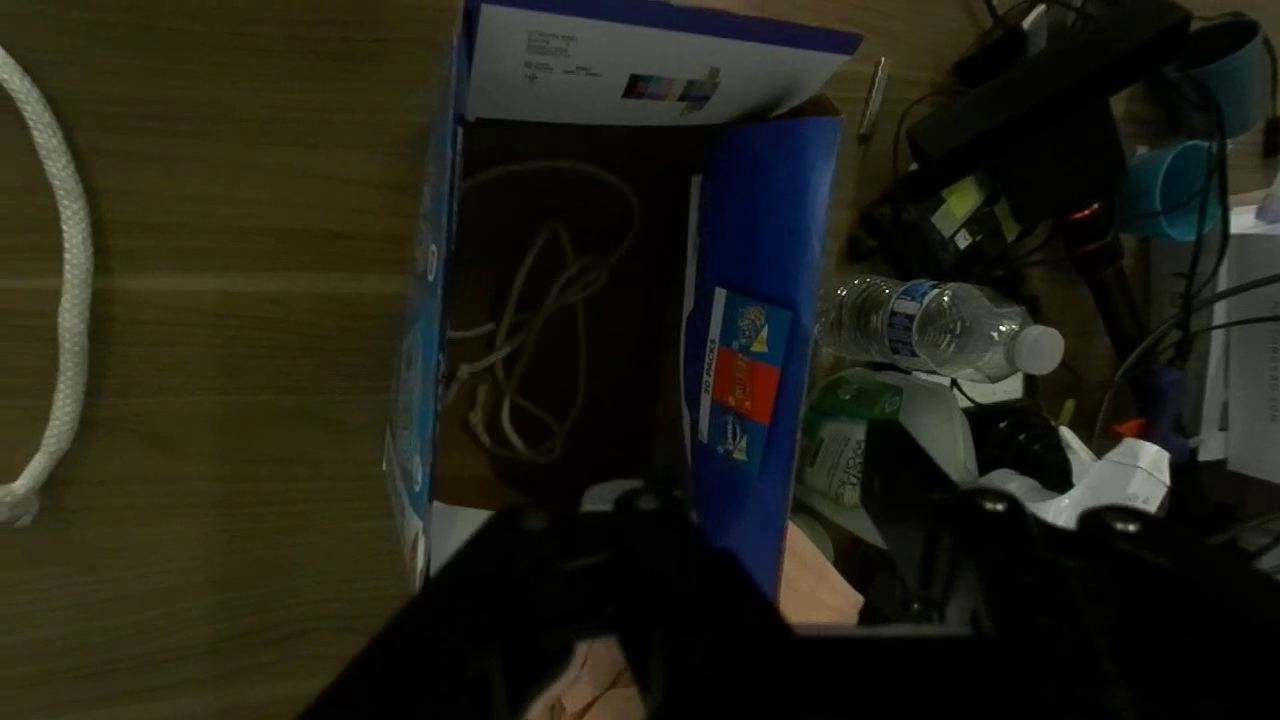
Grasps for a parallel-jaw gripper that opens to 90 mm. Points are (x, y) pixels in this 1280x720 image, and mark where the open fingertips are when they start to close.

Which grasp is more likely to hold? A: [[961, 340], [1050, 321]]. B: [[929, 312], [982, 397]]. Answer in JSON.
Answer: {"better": "A", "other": "slips"}

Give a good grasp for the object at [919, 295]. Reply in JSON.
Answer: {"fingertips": [[984, 388], [1012, 289]]}

